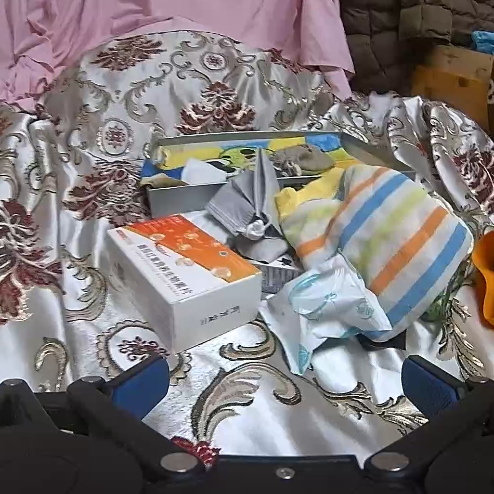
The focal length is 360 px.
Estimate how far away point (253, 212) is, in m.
0.308
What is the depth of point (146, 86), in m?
0.582
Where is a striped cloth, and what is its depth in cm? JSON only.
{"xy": [383, 239], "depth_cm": 26.2}
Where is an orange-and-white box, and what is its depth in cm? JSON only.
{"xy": [185, 277], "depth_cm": 24.1}
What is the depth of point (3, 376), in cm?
15.9
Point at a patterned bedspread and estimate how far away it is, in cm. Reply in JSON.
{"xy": [17, 349], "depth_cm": 17.6}
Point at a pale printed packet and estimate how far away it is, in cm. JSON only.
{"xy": [325, 311], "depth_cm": 24.3}
